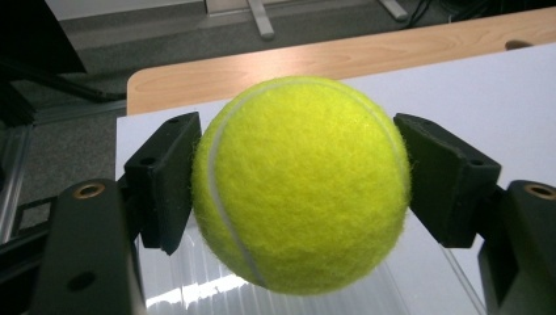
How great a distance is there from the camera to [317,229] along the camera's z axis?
0.255 feet

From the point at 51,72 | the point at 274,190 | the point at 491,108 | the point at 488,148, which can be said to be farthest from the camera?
the point at 51,72

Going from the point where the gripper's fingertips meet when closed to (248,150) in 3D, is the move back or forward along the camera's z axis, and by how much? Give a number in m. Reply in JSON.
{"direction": "back", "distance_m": 0.026}

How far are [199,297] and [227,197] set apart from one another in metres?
0.151

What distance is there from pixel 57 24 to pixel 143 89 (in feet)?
3.053

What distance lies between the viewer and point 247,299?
19.9cm

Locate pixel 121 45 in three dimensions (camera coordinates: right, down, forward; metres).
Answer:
(-0.798, -0.572, 1.440)

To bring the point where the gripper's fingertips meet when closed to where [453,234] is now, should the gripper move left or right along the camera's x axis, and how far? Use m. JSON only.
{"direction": "right", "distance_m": 0.047}

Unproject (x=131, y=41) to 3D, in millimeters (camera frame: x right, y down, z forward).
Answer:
(-756, -601, 1461)

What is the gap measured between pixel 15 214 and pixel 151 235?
1.179 m

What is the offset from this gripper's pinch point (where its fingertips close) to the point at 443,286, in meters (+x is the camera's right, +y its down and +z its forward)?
(0.119, 0.101, 0.102)

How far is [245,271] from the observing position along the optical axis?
8.7cm

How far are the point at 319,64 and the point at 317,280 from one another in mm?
341

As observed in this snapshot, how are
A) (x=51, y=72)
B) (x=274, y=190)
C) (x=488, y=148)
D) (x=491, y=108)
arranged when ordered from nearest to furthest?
(x=274, y=190) < (x=488, y=148) < (x=491, y=108) < (x=51, y=72)

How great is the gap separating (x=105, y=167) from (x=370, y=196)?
45.75 inches

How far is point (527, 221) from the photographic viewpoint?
6.2cm

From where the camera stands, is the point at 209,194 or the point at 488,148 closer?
the point at 209,194

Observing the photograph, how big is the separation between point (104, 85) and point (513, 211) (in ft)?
4.956

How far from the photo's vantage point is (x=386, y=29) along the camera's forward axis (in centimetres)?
161.1

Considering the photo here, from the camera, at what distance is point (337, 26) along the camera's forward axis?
5.254 feet

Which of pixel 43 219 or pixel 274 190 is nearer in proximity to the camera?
pixel 274 190

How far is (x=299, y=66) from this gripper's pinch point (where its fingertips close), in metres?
0.296

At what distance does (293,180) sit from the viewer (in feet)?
0.255

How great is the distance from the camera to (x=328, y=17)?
164.9 centimetres

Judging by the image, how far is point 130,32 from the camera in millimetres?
1500

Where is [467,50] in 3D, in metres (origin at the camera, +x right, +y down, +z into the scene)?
(0.277, -0.157, 0.413)

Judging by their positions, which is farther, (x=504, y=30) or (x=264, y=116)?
(x=504, y=30)
